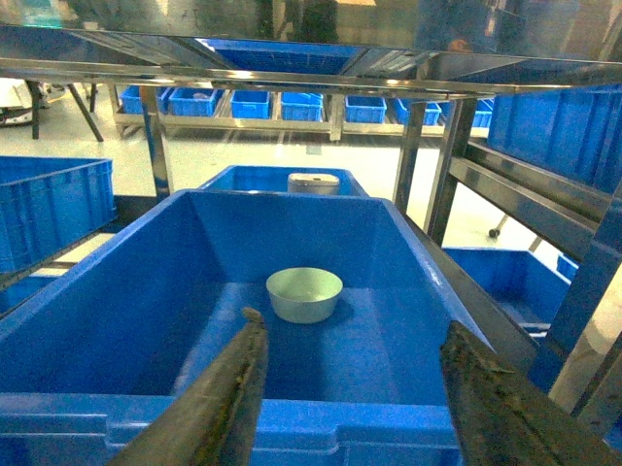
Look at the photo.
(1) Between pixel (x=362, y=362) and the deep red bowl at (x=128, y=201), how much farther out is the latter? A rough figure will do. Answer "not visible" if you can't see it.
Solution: not visible
(2) Is pixel (x=224, y=310) more in the foreground than pixel (x=174, y=362)? Reply YES or NO.
Solution: NO
(3) Can you measure pixel (x=583, y=193) to pixel (x=197, y=356)? A rough figure will do.
Solution: about 60 cm
